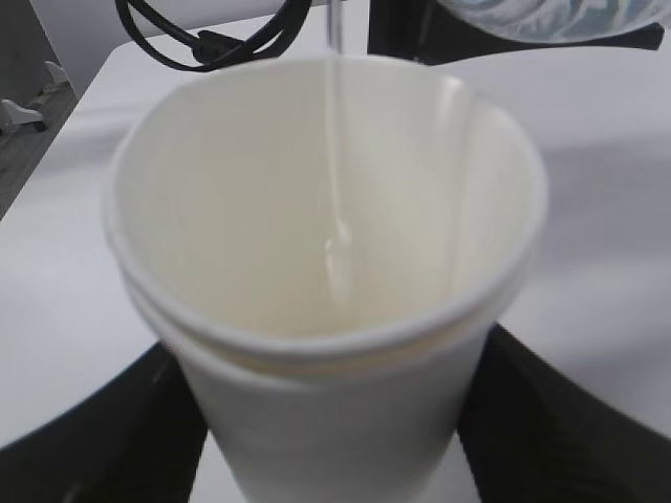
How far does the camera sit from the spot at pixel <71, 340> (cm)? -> 25.8 cm
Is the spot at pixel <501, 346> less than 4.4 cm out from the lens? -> no
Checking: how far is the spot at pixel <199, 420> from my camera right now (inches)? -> 4.1 in
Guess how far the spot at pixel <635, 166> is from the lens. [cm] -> 30.6 cm
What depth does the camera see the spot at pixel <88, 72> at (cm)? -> 61.4 cm
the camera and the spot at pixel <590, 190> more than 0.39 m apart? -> no
